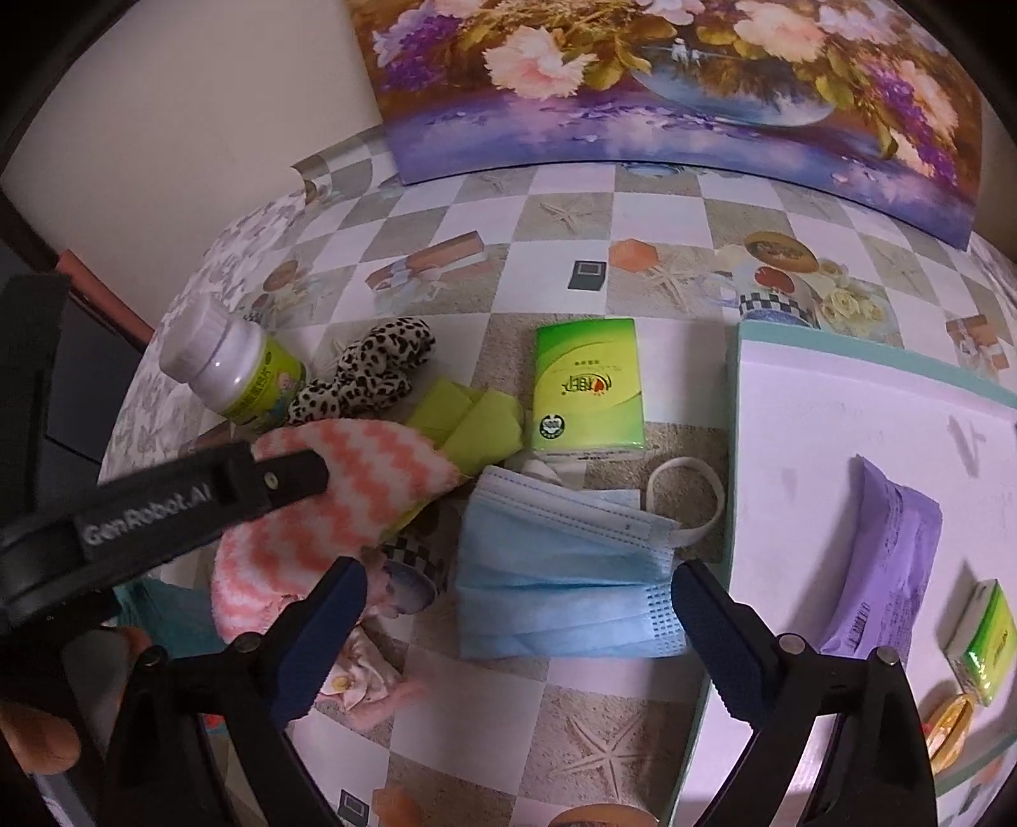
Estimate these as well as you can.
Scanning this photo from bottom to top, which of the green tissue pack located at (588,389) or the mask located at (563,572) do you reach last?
The green tissue pack
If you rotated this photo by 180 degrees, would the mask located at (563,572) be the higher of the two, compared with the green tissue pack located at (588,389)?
Yes
